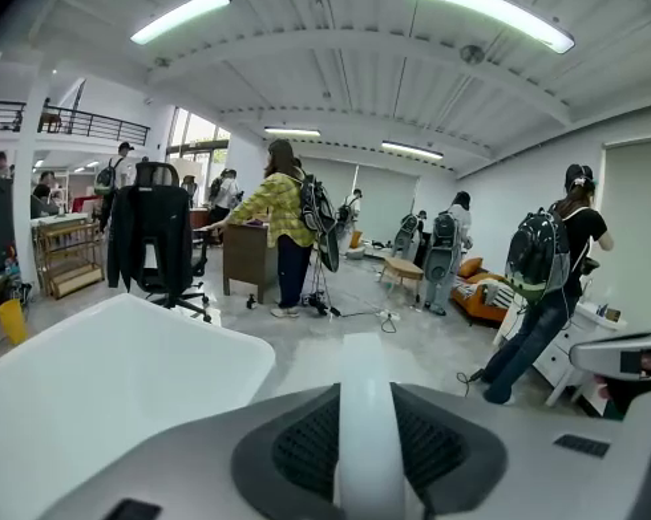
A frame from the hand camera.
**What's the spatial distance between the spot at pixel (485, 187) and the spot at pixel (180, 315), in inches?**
185.5 inches

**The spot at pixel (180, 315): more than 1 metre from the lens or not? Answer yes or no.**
no

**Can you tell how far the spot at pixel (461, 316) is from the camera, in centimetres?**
222.9 centimetres

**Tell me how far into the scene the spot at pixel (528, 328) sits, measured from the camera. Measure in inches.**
33.1 inches

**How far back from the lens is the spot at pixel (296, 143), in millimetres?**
5436 millimetres

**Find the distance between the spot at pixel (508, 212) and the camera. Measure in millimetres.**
2428 millimetres

